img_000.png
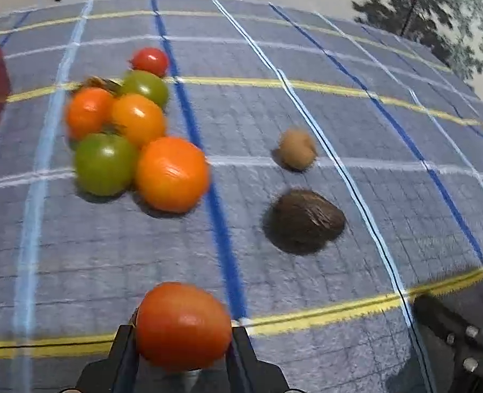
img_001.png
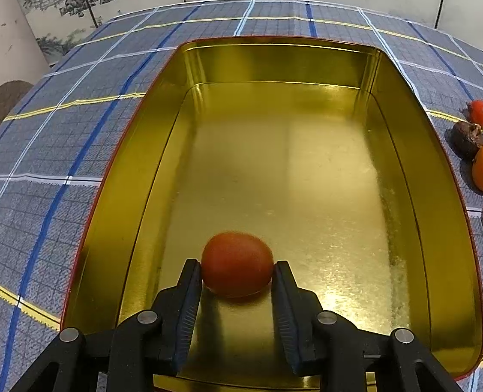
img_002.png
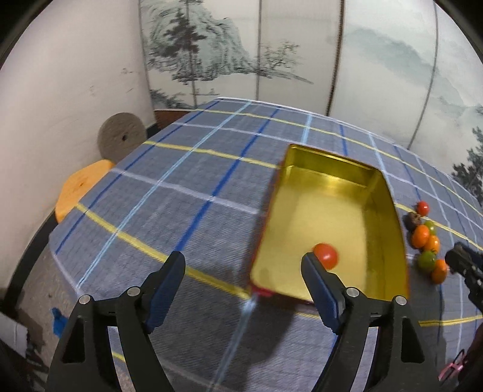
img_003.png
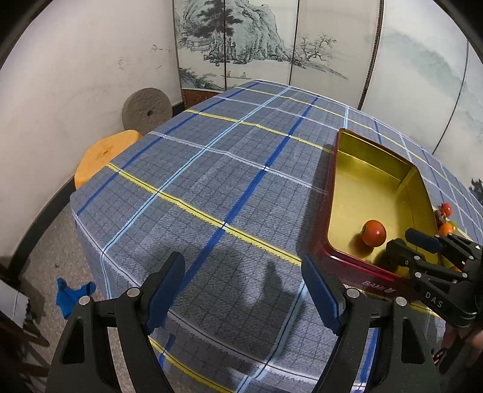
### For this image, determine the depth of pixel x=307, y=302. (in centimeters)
Approx. 15cm.

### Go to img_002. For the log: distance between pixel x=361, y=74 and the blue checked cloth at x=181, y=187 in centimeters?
Approx. 89cm.

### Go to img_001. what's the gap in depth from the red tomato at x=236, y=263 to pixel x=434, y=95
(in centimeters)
Approx. 12cm.

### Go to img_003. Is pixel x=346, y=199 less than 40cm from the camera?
Yes.

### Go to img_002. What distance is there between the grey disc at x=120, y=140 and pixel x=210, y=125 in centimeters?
Approx. 123cm.

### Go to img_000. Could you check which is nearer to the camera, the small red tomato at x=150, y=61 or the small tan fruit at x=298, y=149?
The small tan fruit.

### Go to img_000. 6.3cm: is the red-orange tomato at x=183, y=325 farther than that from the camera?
Yes.

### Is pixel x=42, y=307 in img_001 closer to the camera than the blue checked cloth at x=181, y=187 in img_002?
Yes.

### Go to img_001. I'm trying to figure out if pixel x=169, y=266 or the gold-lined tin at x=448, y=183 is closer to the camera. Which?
The gold-lined tin at x=448, y=183.

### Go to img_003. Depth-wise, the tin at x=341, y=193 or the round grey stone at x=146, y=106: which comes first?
The tin.

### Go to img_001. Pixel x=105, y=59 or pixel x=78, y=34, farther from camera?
Pixel x=78, y=34.

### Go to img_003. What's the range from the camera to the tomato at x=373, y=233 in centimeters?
Approx. 17cm.

